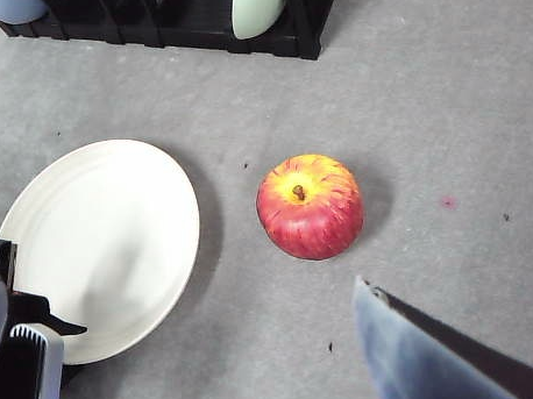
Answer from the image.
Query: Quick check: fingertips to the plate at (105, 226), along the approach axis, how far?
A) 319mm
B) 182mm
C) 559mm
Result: A
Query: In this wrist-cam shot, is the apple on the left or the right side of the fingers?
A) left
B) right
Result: B
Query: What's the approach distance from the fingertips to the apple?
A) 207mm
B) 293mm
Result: A
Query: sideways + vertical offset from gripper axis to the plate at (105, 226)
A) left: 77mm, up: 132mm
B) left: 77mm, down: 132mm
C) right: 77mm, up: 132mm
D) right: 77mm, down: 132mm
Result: B
